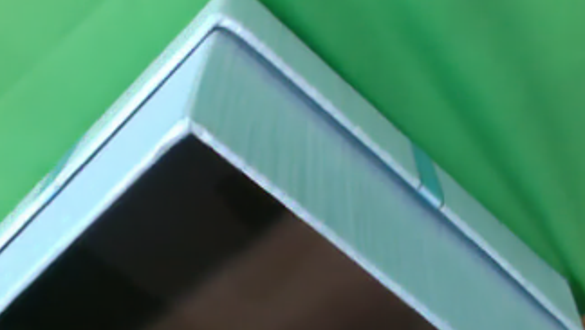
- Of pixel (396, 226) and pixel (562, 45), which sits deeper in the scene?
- Pixel (562, 45)
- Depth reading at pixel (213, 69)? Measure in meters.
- 0.182 m
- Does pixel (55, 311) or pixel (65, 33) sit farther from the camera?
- Pixel (55, 311)
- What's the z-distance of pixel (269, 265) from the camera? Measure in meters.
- 0.279 m
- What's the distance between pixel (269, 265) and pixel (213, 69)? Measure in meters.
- 0.113 m
